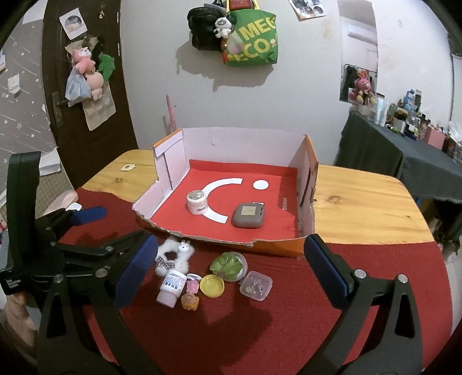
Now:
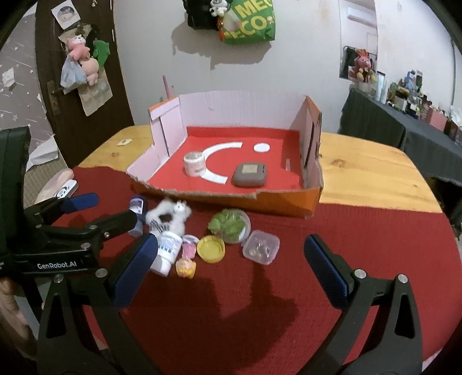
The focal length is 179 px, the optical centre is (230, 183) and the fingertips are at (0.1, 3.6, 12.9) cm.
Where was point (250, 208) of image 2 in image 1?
[247, 250]
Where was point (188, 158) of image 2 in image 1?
[191, 198]
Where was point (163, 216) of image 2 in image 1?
[168, 253]
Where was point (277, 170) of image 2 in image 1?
[274, 209]
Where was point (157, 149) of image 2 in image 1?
[161, 184]
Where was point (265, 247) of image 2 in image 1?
[259, 285]
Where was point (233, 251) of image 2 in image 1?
[231, 288]
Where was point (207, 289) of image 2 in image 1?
[208, 319]
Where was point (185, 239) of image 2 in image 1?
[189, 276]
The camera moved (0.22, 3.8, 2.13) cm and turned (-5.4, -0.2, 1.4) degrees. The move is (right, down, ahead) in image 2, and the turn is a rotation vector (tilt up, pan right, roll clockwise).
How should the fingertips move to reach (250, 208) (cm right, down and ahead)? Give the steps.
In image 1: (247, 250)
Lens distortion: too large to triangulate
Depth ~ 21.8 cm
Right of the camera ~ 2.6 cm
Down from the camera ~ 3.1 cm
Offset = (right, down, depth) - fingertips = (2.6, 3.1, 21.8) - (0.1, 3.6, 12.9) = (2.5, -0.5, 8.9) cm
Would the fingertips close on that exact spot? no
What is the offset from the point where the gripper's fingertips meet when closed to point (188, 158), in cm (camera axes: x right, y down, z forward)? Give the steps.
In image 1: (191, 198)
Lens distortion: small
With the camera's turn undone = (191, 198) rotated by (5.4, 0.2, -1.4) degrees = (192, 182)
Disparity in y = 182 - 158 = 24 px
Pixels from centre = 182 - 183 = -1 px
Depth = (focal length * move down - pixels from centre * move ahead) / disparity = (179 * 3.8 - (-1) * 2.13) / 24 = (680.2 - (-2.13)) / 24 = 682.33 / 24 = 28.4 cm
Right of the camera = (x - centre x) * depth / focal length = (188 - 230) * 28.4 / 179 = -6.7 cm
Down from the camera = (y - centre y) * depth / focal length = (158 - 183) * 28.4 / 179 = -4.0 cm
Offset = (right, down, depth) - fingertips = (-6.7, -4.0, 28.4) - (0.1, 3.6, 12.9) = (-6.8, -7.6, 15.5) cm
Would the fingertips close on that exact spot? no
